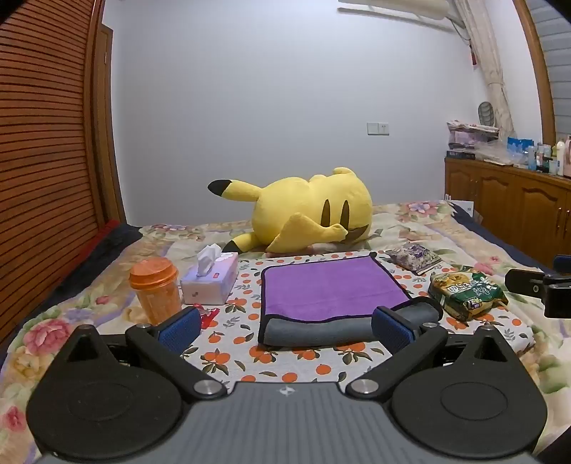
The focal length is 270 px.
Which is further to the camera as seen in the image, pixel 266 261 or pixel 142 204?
pixel 142 204

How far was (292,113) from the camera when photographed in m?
1.658

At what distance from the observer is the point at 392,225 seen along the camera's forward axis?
3.219 ft

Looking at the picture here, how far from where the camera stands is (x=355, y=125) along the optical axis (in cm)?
170.3

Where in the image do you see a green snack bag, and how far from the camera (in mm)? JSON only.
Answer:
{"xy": [466, 294], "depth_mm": 399}

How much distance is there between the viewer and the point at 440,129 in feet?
5.595

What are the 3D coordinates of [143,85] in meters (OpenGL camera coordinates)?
(-1.069, 1.198, -1.484)

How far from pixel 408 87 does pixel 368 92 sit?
344mm

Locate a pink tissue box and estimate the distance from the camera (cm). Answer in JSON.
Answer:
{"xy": [211, 280], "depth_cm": 50.3}

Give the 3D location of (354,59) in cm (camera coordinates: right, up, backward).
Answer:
(48.2, 135.9, -152.9)

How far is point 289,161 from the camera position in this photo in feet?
5.821

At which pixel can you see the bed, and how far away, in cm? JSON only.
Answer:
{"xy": [421, 221], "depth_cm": 100.8}

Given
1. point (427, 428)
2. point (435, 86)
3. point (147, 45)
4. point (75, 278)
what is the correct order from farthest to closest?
point (435, 86)
point (147, 45)
point (75, 278)
point (427, 428)

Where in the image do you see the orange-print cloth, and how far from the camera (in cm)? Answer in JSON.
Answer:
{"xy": [293, 364], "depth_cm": 35.2}

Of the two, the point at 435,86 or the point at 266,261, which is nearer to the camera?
the point at 266,261

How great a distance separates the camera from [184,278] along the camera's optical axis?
510mm

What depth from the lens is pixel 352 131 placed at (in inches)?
67.55

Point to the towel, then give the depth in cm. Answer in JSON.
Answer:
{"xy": [330, 286], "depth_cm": 56.1}

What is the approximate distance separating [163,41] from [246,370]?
2171 mm

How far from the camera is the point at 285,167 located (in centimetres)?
178.5

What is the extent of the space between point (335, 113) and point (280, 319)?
167.0cm

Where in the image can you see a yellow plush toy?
(307, 214)

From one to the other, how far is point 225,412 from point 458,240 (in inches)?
37.65
